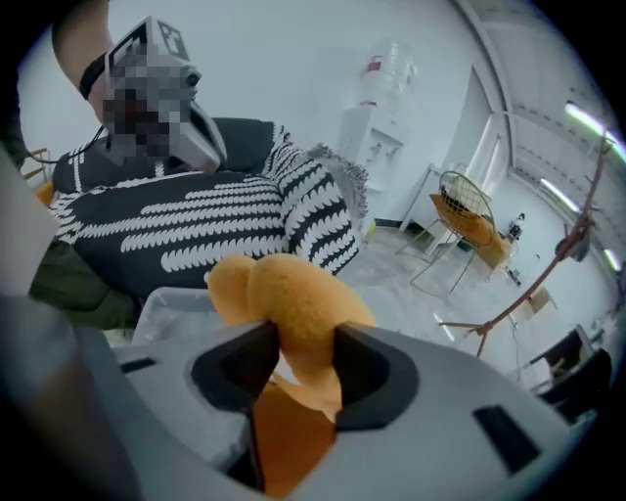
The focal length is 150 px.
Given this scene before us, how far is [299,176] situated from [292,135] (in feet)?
1.968

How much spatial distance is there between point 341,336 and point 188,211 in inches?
17.48

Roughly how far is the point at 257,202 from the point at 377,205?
2.475ft

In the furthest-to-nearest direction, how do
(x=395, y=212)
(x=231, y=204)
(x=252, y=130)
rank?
(x=395, y=212) > (x=252, y=130) > (x=231, y=204)

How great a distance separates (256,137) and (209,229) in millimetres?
558

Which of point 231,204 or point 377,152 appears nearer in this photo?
point 231,204

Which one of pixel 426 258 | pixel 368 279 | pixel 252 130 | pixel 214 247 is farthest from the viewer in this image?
pixel 426 258

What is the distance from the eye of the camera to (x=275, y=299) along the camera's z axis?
0.330 ft

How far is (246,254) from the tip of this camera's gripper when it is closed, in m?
0.242

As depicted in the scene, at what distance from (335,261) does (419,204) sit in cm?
154.3

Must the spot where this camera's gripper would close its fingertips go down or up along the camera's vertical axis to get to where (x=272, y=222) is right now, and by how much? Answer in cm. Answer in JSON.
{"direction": "up", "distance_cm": 12.3}

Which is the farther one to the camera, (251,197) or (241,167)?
(241,167)

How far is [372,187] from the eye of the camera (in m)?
0.754

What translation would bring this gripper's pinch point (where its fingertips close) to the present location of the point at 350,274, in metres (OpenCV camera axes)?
(0.266, 0.090, 0.742)

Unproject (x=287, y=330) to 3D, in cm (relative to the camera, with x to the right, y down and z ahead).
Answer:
(-1.4, 5.6, 9.6)

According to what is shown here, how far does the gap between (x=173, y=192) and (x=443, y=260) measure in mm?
2185

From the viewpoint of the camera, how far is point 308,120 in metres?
0.669

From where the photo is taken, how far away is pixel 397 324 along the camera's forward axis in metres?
0.353

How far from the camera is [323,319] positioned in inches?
3.75

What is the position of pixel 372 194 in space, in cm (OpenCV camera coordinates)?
(37.9, -32.6, 78.9)

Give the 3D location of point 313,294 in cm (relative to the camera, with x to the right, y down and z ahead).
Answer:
(0.5, 3.0, 10.0)

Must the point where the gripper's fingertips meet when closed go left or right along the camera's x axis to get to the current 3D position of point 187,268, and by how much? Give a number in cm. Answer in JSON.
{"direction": "left", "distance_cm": 24.7}

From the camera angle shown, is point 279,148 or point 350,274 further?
point 350,274

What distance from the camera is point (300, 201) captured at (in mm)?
296

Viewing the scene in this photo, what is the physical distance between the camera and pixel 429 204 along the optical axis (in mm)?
1223

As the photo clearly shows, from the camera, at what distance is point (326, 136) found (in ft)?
2.477

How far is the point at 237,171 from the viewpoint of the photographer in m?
0.625
